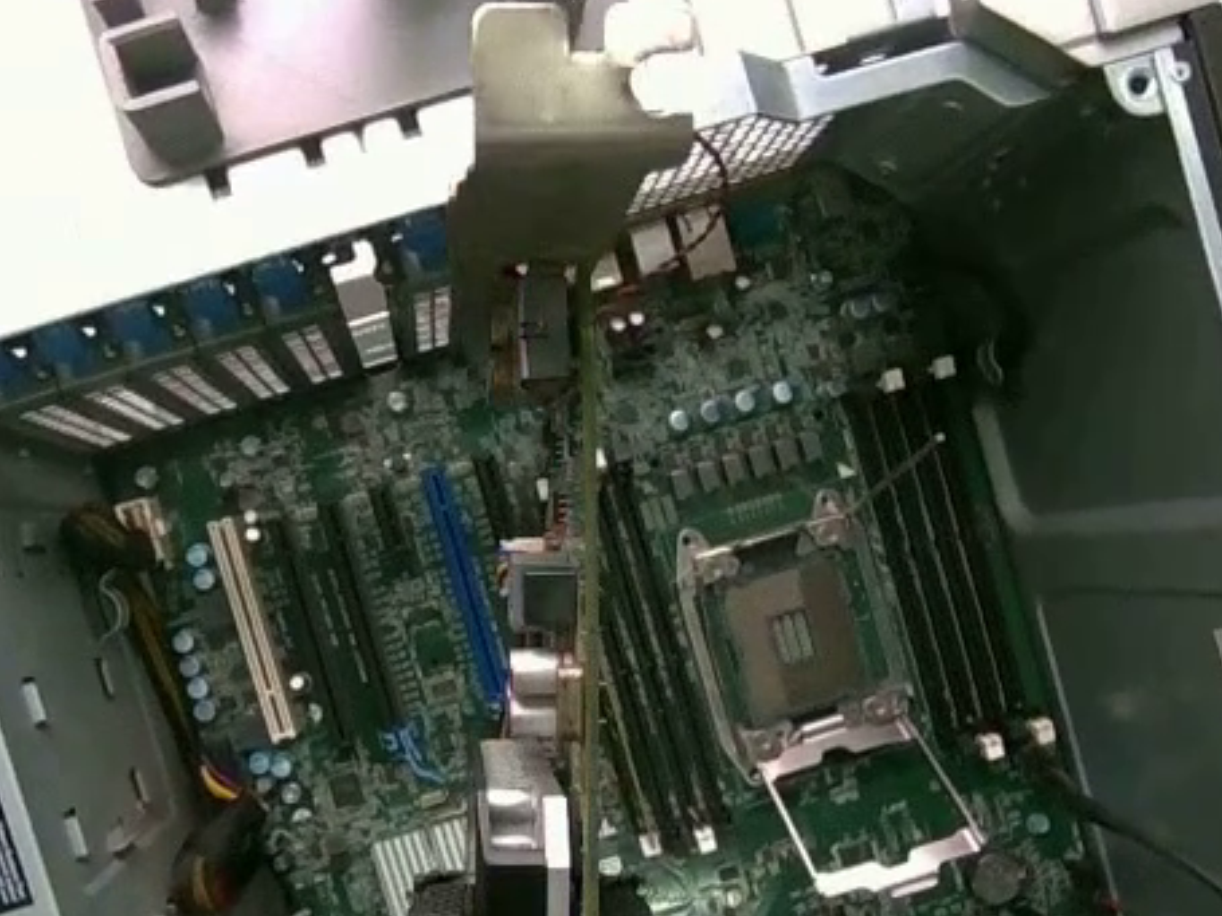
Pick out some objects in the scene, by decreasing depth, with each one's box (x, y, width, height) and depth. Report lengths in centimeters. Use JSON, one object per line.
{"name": "blue plastic object", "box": [422, 467, 86, 242], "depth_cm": 39.9}
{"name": "blue plastic object", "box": [728, 201, 59, 49], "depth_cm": 39.9}
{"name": "blue plastic object", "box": [252, 258, 60, 59], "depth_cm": 28.9}
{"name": "blue plastic object", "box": [400, 212, 49, 67], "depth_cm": 28.9}
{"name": "blue plastic object", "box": [183, 279, 61, 62], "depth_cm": 28.6}
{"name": "blue plastic object", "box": [30, 322, 67, 57], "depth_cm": 28.3}
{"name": "blue plastic object", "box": [105, 301, 70, 56], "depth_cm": 28.3}

